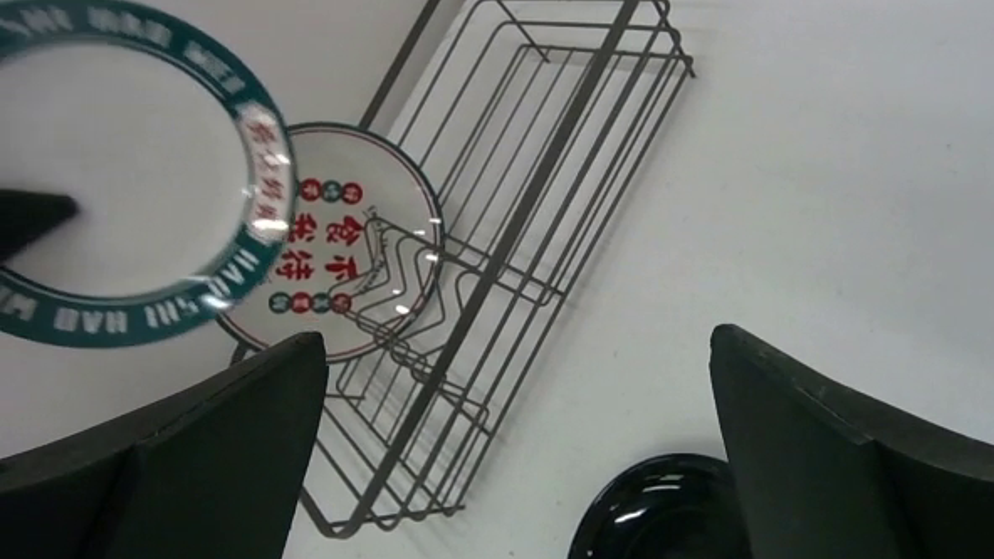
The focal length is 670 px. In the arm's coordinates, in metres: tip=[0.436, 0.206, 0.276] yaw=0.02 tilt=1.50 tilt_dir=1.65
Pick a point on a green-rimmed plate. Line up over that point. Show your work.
Green-rimmed plate: at (131, 116)
Going straight down, the gripper lands at: (859, 527)
Offset right in the image ≈ -0.253 m
Offset up in the image ≈ 0.207 m
Image right, in the arm's axes = (cos(yaw), sin(yaw)) = (cos(0.02), sin(0.02)) = (1.000, 0.020)
Image up, in the arm's axes = (-sin(yaw), cos(yaw)) = (-0.020, 1.000)
Move = offset right × image right + offset up × image up = -0.253 × (1.000, 0.020) + 0.207 × (-0.020, 1.000) = (-0.257, 0.202) m
New position = tip + move = (0.436, 0.206) + (-0.257, 0.202) = (0.179, 0.408) m
Distance to move = √((-0.257)² + 0.202²) = 0.327 m
Lined up before moving (within 0.02 m)? 0.327 ≥ 0.02, so no
